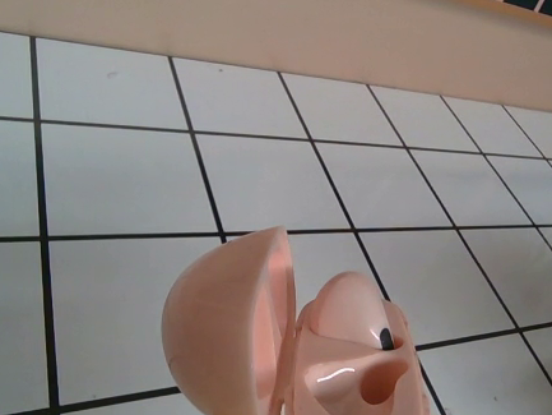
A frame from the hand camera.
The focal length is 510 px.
Query: Which way, left or right, should the view swing so the shot moves off the earbud at column 346, row 310 and onto the lid?
Result: left
Query: To give the lid more sideways clearance from the earbud at column 346, row 310, which way should the lid be slid in the image, left or right?
Result: left
